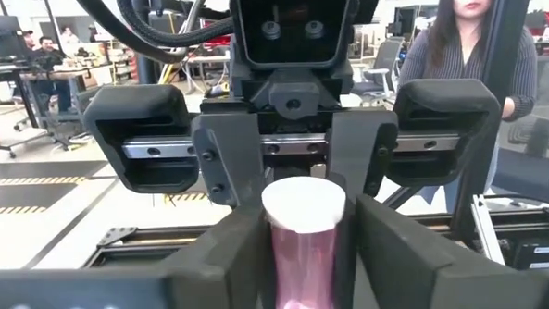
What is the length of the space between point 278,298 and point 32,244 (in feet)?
8.124

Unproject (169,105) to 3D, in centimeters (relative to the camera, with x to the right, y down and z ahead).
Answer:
(-4.8, -2.3, 13.9)

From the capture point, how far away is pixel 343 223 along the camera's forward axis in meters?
0.098

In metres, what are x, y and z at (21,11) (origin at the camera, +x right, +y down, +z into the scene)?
(-3.177, -1.800, 3.843)

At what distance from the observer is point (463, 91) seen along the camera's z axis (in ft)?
0.445

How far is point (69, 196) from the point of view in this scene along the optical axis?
2.510m

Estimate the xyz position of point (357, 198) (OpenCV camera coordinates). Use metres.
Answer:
(0.028, 0.015, 0.101)

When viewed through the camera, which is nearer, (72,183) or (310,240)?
(310,240)

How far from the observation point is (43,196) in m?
2.525

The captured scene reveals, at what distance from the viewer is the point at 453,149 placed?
156 mm

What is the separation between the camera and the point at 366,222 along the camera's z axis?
90 mm

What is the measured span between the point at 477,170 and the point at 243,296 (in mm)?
600

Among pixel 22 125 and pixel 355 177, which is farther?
pixel 22 125

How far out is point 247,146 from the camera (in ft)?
0.431

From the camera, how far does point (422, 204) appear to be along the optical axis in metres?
0.704

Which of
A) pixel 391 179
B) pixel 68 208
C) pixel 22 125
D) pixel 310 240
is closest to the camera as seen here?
pixel 310 240

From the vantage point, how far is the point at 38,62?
145.25 inches

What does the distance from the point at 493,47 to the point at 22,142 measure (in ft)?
14.414

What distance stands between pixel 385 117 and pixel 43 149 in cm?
435.1

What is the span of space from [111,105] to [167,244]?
532 millimetres

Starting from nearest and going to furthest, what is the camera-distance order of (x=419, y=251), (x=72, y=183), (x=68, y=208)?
(x=419, y=251) → (x=68, y=208) → (x=72, y=183)

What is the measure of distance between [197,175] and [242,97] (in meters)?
0.059

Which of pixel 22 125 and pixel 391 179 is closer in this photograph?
pixel 391 179
